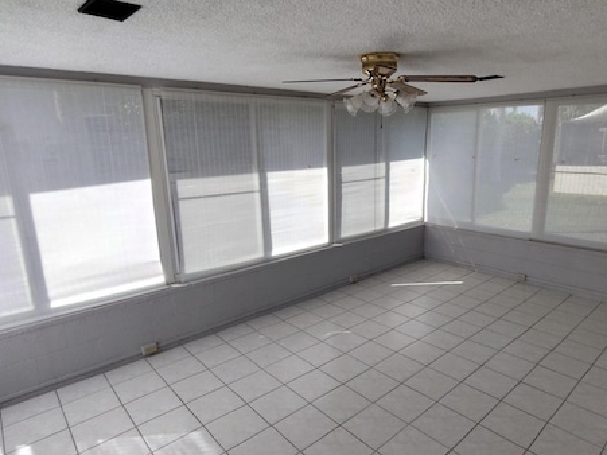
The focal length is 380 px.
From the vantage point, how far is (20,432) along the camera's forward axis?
2.87 meters

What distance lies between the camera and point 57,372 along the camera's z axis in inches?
131

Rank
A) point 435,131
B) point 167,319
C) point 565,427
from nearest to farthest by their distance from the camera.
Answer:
point 565,427, point 167,319, point 435,131

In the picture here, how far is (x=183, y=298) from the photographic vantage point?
3862 millimetres

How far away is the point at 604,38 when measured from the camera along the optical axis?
1951mm

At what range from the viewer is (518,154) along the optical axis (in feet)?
15.5

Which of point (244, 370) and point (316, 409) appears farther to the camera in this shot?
point (244, 370)

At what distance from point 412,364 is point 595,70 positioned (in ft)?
9.51

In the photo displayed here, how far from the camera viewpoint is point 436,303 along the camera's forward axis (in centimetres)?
443

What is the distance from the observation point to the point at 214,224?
402 centimetres

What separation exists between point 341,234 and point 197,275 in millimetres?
1958

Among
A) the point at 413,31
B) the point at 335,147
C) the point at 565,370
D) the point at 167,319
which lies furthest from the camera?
the point at 335,147

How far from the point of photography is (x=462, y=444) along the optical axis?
7.67ft

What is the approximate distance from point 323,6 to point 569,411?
119 inches

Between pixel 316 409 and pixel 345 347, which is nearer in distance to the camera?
pixel 316 409

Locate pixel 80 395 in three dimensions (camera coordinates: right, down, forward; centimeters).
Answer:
(-169, 130, 323)

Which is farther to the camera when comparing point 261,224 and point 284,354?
point 261,224

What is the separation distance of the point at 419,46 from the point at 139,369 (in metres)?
3.35

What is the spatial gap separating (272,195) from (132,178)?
140cm

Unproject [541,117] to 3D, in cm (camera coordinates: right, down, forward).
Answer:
(295, -135, 441)

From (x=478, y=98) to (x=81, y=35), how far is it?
4587 millimetres

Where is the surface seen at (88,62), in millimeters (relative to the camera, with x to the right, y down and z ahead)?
(-1426, -1112, 2830)

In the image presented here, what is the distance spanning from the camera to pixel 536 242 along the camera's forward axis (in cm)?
464
